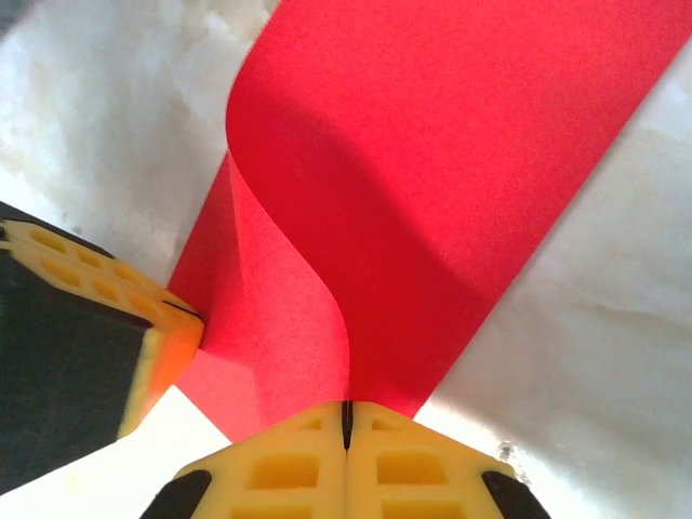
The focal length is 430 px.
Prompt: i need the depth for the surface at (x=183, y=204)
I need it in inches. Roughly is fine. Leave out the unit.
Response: 6

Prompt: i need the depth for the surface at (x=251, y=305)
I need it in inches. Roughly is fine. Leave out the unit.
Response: 5

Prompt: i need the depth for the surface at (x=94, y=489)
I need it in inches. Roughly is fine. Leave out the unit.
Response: 7

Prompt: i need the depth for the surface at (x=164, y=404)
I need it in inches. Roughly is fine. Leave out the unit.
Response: 6

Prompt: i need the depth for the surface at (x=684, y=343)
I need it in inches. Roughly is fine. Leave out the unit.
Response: 4

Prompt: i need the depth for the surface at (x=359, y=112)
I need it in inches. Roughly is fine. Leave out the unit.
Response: 5

